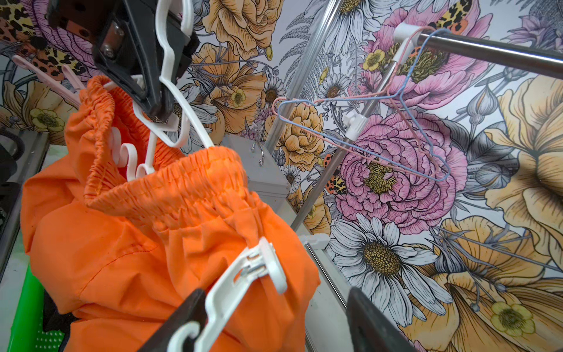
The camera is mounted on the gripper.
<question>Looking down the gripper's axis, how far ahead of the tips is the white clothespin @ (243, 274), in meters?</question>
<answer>0.010 m</answer>
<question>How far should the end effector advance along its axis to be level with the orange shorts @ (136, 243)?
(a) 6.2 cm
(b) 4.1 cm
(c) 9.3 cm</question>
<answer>c</answer>
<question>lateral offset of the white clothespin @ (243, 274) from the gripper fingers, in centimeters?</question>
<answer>left 1.8 cm</answer>
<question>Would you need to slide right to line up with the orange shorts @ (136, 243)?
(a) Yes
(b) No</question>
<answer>b</answer>
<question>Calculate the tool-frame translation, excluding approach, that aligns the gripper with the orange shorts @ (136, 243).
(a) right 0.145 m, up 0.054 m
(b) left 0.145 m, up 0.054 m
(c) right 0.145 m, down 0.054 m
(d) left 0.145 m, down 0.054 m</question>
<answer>d</answer>
